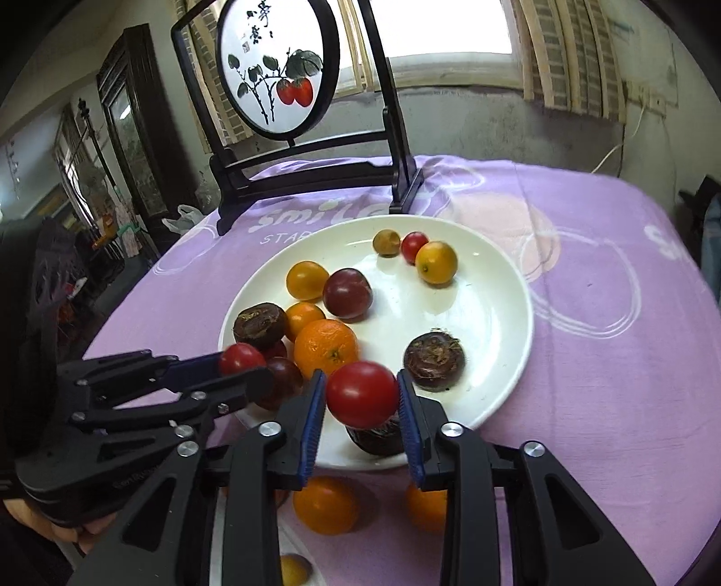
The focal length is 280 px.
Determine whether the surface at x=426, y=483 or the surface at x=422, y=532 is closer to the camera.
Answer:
The surface at x=426, y=483 is closer to the camera.
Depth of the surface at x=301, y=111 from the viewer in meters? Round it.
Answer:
Roughly 0.31m.
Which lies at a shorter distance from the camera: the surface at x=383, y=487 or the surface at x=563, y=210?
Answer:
Pretty sure it's the surface at x=383, y=487.
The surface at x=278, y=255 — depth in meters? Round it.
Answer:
Roughly 0.29m from the viewpoint.
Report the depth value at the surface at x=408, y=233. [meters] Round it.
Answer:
Close to 0.28m.
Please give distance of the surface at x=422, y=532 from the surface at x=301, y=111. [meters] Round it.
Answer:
About 0.46m.
